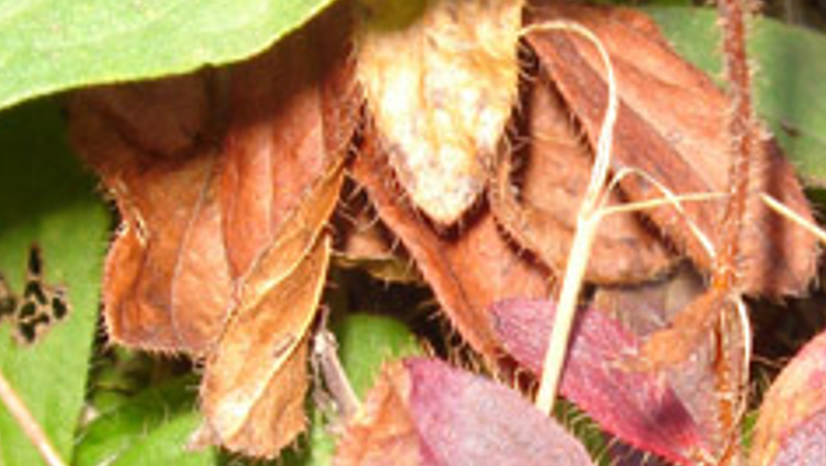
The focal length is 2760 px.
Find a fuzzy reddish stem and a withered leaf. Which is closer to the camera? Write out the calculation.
Fuzzy reddish stem: at (743, 124), depth: about 17.9 cm
Withered leaf: at (278, 233), depth: about 20.4 cm
Depths: 17.9 < 20.4
Closer to the camera: fuzzy reddish stem
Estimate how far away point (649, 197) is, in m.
0.210
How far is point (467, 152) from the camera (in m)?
0.203
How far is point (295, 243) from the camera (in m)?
0.204
